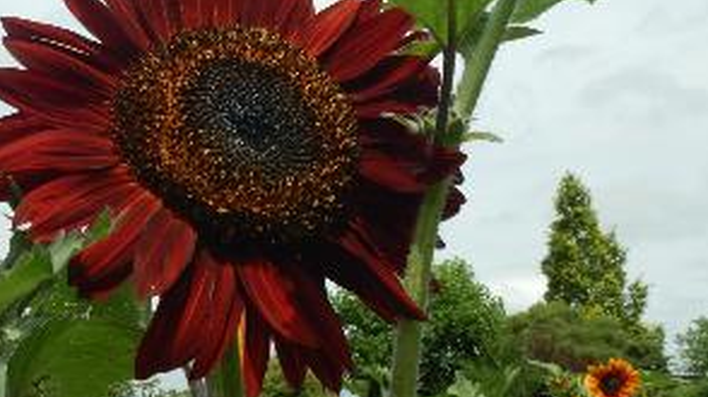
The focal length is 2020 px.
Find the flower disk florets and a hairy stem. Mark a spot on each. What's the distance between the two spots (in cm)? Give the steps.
Flower disk florets: pixel (239, 135), depth ≈ 61.7 cm
Hairy stem: pixel (417, 292), depth ≈ 59.5 cm
Difference in the image plane ≈ 7.0 cm
Depth difference = 61.7 - 59.5 = 2.2 cm
Straight-line distance = sqrt(difference in the image plane^2 + depth difference^2) = sqrt(7.0^2 + 2.2^2) = 7.3 cm
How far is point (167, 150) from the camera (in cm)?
61.0
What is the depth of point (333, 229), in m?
0.61
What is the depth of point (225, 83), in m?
0.63
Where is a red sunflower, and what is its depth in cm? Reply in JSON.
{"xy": [220, 147], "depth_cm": 61.1}
